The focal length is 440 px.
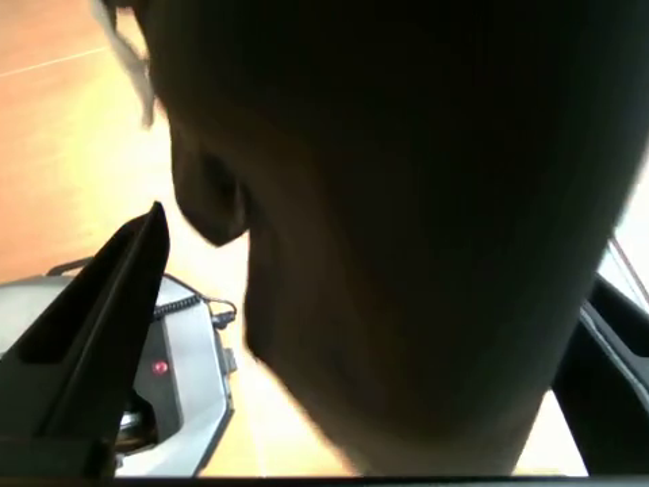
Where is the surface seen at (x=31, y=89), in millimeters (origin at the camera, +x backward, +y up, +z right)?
(-1391, 515, -981)

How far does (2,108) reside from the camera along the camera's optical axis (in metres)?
1.367

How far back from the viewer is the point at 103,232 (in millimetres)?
1224

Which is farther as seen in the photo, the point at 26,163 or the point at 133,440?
the point at 26,163

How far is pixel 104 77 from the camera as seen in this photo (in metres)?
1.405

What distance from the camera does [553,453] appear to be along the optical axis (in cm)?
96.1

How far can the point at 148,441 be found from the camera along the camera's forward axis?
0.891 meters

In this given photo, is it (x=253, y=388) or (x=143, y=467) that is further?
(x=253, y=388)

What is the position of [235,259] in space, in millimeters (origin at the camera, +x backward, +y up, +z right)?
(-1200, -44, -247)

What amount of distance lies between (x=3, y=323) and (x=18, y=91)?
915 millimetres

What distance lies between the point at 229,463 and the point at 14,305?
61.4 centimetres

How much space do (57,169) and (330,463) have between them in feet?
3.792

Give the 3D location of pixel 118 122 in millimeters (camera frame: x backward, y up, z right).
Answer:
(-1350, 386, -659)

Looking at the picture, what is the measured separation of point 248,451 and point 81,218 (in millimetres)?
809

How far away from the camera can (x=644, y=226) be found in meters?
1.171

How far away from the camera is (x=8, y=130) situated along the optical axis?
1.340 meters

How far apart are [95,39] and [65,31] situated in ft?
0.424

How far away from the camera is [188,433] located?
823 mm

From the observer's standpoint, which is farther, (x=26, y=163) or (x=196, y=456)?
(x=26, y=163)

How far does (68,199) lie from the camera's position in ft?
4.136

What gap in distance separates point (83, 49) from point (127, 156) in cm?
47.9
